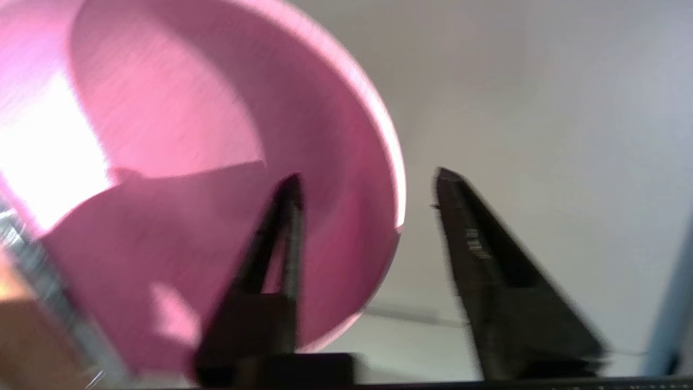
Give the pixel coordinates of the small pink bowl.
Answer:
[163, 136]

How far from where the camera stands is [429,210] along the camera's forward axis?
21.1 cm
